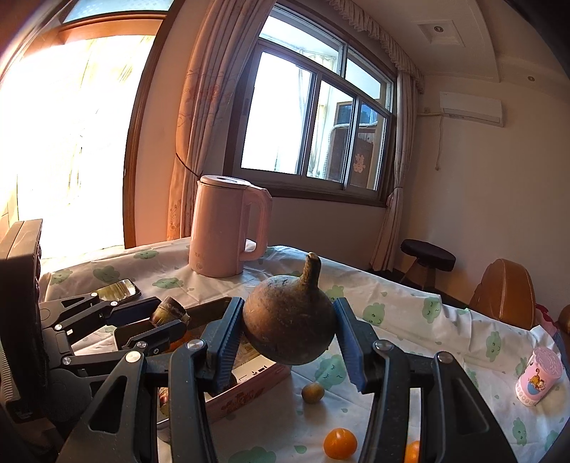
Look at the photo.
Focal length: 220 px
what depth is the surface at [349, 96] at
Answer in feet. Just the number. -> 5.2
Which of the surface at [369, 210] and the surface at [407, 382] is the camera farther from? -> surface at [369, 210]
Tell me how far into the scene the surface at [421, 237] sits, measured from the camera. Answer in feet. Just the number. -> 7.2
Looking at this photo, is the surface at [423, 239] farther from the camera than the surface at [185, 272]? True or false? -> True
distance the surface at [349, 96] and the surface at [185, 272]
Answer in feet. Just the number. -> 6.5
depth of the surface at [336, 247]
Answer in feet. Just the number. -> 6.3
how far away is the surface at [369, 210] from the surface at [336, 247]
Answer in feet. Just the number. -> 1.8
